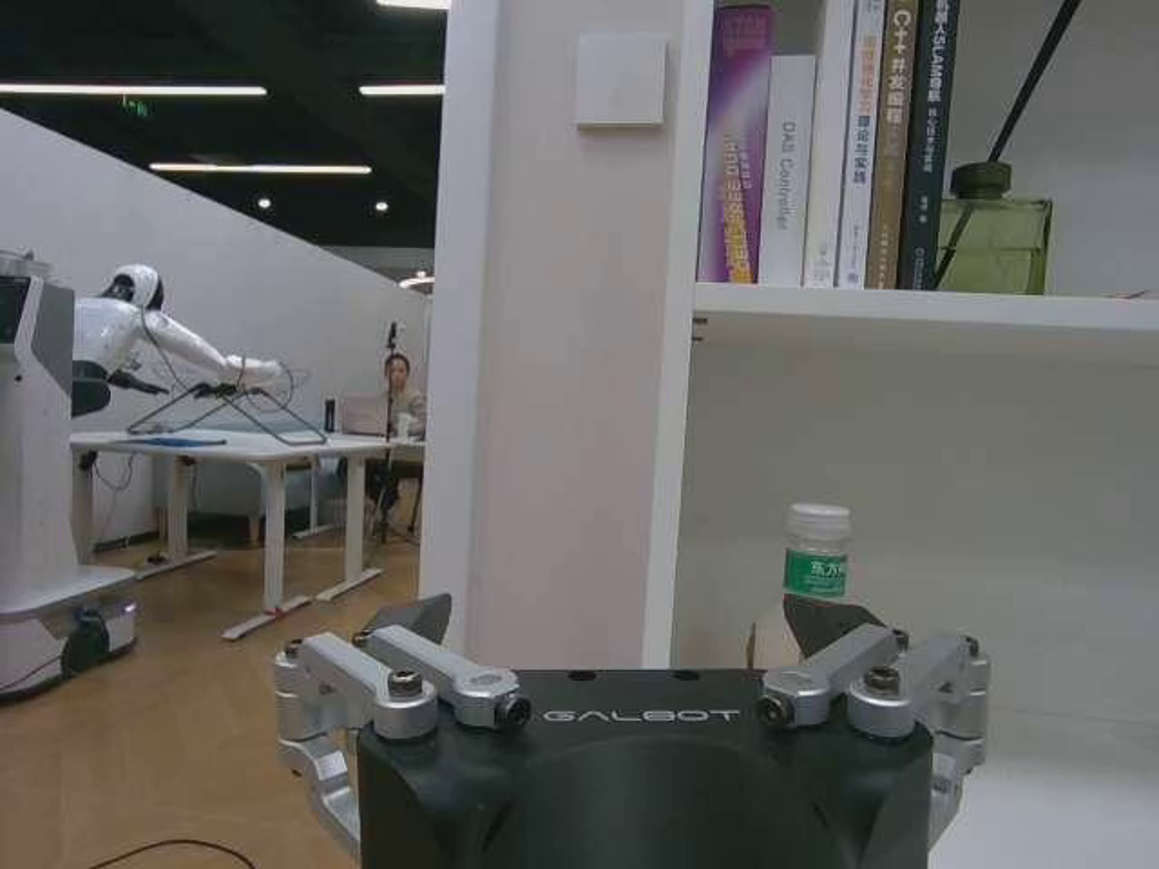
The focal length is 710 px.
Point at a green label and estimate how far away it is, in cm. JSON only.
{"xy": [810, 574], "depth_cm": 46.8}
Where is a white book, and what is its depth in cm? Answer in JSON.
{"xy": [794, 71], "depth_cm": 49.3}
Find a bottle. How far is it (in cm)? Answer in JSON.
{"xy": [819, 529], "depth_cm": 46.6}
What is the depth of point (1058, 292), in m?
0.643
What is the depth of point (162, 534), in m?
4.270
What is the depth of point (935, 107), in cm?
47.5
